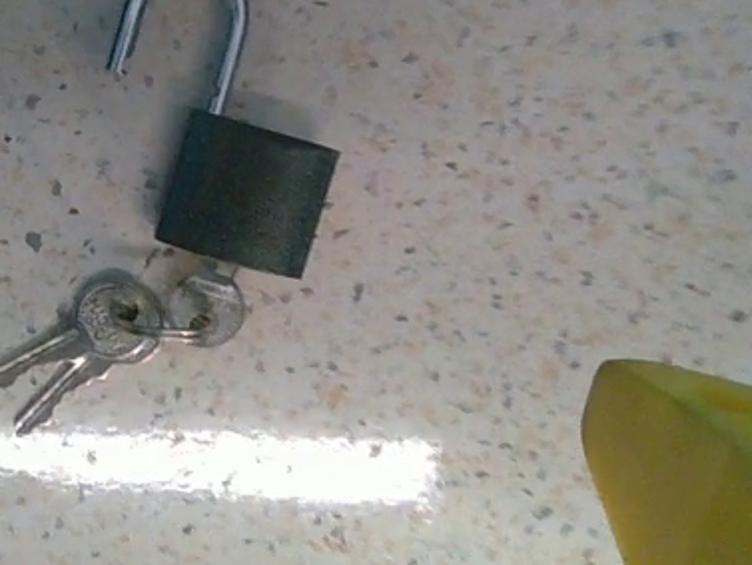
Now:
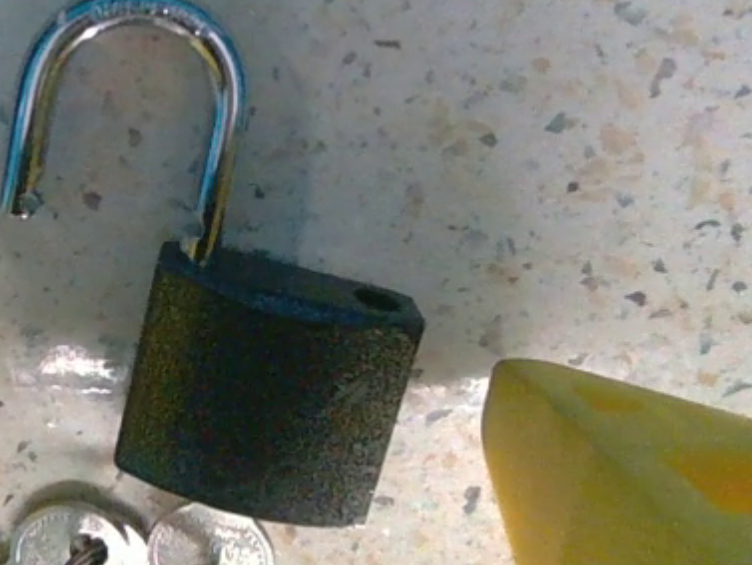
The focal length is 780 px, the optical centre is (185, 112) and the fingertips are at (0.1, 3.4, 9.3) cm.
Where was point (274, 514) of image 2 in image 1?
[252, 263]
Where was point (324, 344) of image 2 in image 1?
[288, 158]
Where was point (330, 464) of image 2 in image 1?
[286, 233]
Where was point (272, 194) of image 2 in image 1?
[252, 86]
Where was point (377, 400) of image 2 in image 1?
[314, 195]
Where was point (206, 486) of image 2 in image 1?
[213, 245]
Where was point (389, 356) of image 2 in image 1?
[321, 168]
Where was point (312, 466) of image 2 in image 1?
[276, 233]
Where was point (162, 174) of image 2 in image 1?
[190, 69]
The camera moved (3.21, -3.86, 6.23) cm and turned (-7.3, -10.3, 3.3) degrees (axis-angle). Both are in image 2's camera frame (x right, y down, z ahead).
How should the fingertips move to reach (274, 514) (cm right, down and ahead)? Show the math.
In image 1: (252, 263)
Lens distortion: small
Without the rotation = (252, 263) rotated by (7.3, 10.3, -3.3) degrees = (401, 157)
Parallax in y = 157 - 514 = -357 px
Pixels from centre = 157 - 112 = 45 px
Depth = (focal length * move down - pixels from centre * move ahead) / parallax = (780 * (-3.86) - 45 * 6.23) / (-357) = (-3010.8 - 280.35) / (-357) = -3291.15 / (-357) = 9.2 cm
Right of the camera = (x - centre x) * depth / focal length = (274 - 185) * 9.2 / 780 = 1.0 cm
Down from the camera = (y - centre y) * depth / focal length = (514 - 112) * 9.2 / 780 = 4.7 cm
Offset = (right, down, depth) - fingertips = (1.0, 4.7, 9.2) - (0.1, 3.4, 9.3) = (0.9, 1.3, -0.1) cm
Would the fingertips close on that exact spot? maybe
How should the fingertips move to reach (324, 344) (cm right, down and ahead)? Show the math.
In image 1: (288, 158)
Lens distortion: small
Without the rotation = (288, 158) rotated by (7.3, 10.3, -3.3) degrees = (436, 48)
Parallax in y = 48 - 344 = -296 px
Pixels from centre = 48 - 112 = -64 px
Depth = (focal length * move down - pixels from centre * move ahead) / parallax = (780 * (-3.86) - (-64) * 6.23) / (-296) = (-3010.8 - (-398.72)) / (-296) = -2612.08 / (-296) = 8.8 cm
Right of the camera = (x - centre x) * depth / focal length = (324 - 185) * 8.8 / 780 = 1.6 cm
Down from the camera = (y - centre y) * depth / focal length = (344 - 112) * 8.8 / 780 = 2.6 cm
Offset = (right, down, depth) - fingertips = (1.6, 2.6, 8.8) - (0.1, 3.4, 9.3) = (1.5, -0.8, -0.5) cm
Would the fingertips close on that exact spot? yes
